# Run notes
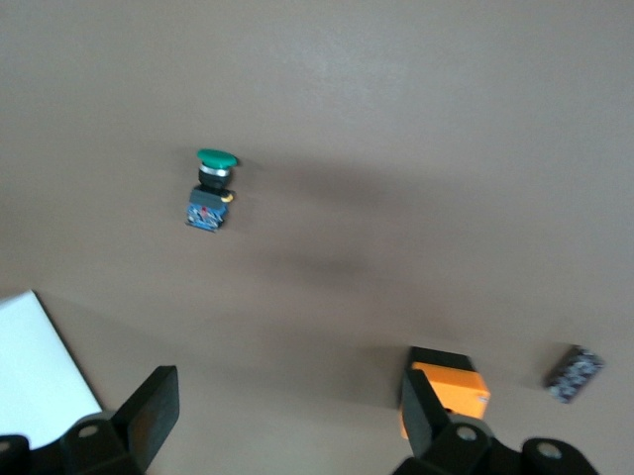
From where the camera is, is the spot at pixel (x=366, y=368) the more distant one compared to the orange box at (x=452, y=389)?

Yep

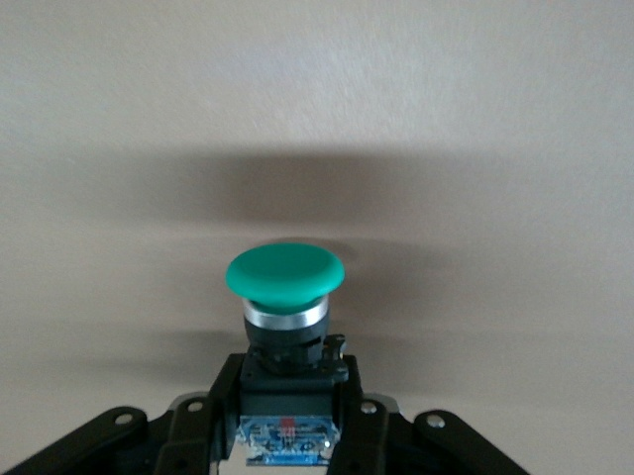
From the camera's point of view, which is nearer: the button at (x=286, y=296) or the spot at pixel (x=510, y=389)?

The button at (x=286, y=296)

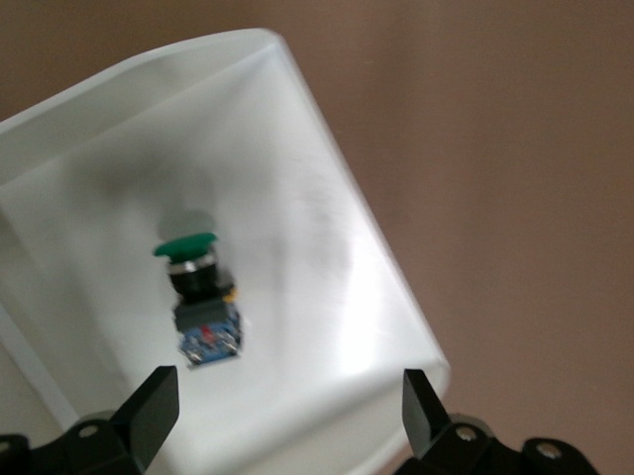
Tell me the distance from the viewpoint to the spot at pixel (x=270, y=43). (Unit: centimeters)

27.5 centimeters

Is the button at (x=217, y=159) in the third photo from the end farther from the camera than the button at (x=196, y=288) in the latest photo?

Yep

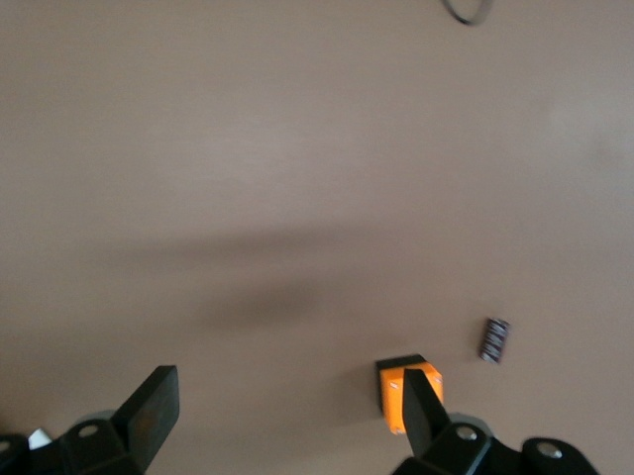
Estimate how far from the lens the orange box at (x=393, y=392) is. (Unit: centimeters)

50.4 centimeters

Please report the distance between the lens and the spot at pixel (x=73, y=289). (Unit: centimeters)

48.4 centimeters

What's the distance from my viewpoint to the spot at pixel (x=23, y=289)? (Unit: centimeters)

47.5 centimeters

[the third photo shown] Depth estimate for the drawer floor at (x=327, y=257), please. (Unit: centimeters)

28.3 centimeters

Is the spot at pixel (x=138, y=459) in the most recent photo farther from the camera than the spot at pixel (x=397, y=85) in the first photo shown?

Nope

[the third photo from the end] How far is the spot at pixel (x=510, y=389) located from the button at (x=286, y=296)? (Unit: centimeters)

12.2 centimeters

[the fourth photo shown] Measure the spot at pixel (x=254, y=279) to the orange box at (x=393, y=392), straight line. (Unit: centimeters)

23.8 centimeters

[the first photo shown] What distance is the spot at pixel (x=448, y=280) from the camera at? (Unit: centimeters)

42.0 centimeters

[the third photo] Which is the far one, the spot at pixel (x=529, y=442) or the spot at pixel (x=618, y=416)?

The spot at pixel (x=618, y=416)

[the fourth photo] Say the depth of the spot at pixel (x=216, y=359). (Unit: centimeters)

52.4 centimeters

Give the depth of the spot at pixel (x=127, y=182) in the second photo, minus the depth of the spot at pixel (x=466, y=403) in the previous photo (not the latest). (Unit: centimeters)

-19.5 centimeters

